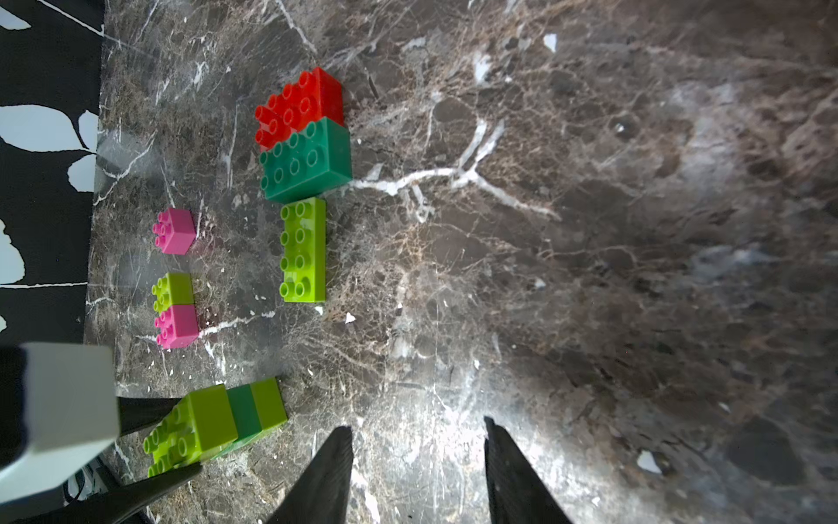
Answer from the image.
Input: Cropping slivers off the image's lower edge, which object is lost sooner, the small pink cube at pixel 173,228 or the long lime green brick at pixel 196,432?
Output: the long lime green brick
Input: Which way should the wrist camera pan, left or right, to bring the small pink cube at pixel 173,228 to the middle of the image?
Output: left
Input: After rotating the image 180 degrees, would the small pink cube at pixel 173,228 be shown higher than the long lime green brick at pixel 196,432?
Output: no
